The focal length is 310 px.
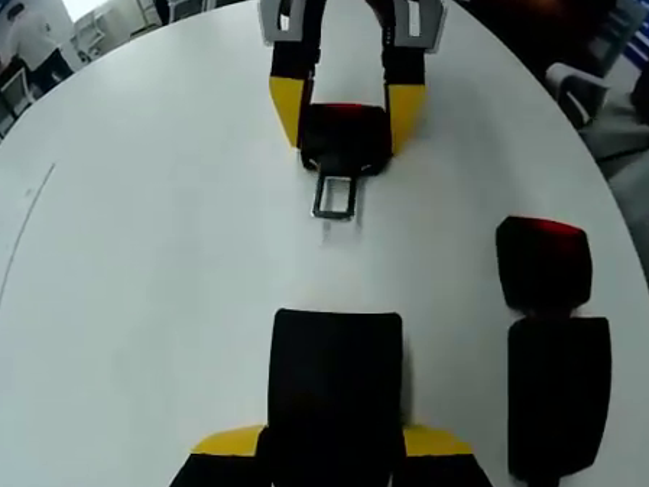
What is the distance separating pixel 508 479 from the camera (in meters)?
0.089

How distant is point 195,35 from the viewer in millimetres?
352

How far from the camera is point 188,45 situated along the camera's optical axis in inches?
12.99

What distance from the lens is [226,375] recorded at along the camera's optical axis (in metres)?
0.126

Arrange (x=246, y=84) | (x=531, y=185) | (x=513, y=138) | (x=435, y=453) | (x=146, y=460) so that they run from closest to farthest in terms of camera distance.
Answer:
(x=435, y=453), (x=146, y=460), (x=531, y=185), (x=513, y=138), (x=246, y=84)

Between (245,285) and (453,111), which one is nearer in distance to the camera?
(245,285)

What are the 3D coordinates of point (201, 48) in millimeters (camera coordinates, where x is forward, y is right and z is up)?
(313, -156, 254)

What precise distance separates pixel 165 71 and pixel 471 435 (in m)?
0.433

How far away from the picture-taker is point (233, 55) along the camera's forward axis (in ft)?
0.925

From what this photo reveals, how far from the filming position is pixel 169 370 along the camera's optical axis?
127 mm

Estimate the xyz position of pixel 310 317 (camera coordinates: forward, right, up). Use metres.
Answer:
(0.105, -0.005, -0.026)

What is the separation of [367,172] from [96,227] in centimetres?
19.3

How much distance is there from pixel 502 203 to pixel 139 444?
0.789 feet

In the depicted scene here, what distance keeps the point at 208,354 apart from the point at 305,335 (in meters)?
0.059

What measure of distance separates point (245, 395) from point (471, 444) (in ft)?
0.340

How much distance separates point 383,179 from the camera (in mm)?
172

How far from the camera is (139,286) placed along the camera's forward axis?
15.2cm

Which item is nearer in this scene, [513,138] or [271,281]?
[271,281]

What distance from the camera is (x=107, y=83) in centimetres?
32.6

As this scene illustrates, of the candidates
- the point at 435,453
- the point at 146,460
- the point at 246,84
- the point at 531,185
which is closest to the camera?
the point at 435,453

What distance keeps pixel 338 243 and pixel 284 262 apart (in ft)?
0.095

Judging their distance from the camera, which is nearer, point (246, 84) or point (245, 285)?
point (245, 285)

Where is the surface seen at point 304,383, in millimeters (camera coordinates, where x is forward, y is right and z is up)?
(95, -7, -46)
